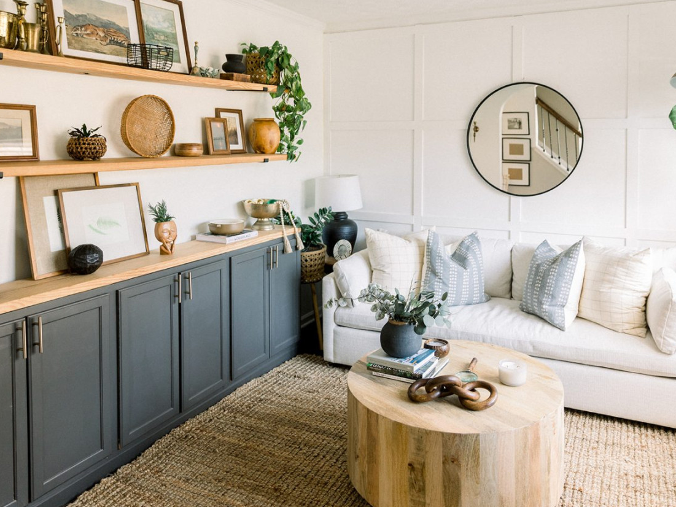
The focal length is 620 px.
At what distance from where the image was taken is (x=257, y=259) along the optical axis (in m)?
3.76

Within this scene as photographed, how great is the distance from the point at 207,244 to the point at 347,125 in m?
1.92

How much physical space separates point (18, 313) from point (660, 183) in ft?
12.1

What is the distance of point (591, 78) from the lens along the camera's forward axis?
405cm

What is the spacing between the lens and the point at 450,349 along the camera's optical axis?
3.04m

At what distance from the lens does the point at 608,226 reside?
411 centimetres

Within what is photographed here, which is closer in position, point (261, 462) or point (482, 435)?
point (482, 435)

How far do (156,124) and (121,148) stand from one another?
9.6 inches

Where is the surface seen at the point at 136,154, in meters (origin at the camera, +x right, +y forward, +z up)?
(-1.09, 3.34, 0.53)

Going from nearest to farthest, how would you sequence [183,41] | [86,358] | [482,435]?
1. [482,435]
2. [86,358]
3. [183,41]

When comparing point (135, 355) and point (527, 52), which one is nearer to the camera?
point (135, 355)

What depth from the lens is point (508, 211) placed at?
444 centimetres

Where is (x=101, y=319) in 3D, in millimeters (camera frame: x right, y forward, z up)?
(-1029, 2692, -288)

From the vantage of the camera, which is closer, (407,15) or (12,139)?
(12,139)

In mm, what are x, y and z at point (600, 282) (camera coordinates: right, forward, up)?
(1476, 3468, -161)

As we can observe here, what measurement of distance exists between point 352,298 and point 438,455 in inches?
69.3

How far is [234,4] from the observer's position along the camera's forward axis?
396cm

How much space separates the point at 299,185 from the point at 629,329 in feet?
8.51

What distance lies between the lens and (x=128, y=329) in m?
2.84

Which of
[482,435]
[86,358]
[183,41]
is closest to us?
[482,435]

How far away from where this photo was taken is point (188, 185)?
146 inches

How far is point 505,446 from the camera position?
7.26 feet

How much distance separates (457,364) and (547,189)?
193 centimetres
